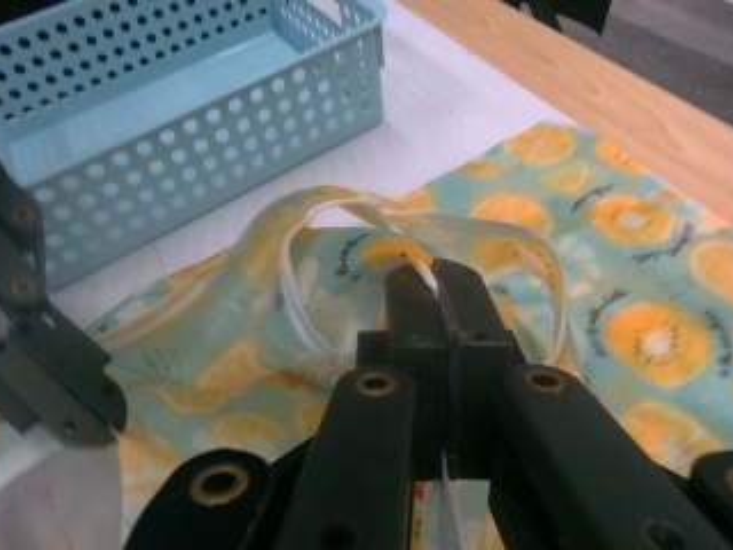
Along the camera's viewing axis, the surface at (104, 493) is 9.8 inches out.
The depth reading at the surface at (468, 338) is 3.1 inches.
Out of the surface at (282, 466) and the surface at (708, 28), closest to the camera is the surface at (282, 466).
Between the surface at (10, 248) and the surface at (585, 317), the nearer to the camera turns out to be the surface at (10, 248).
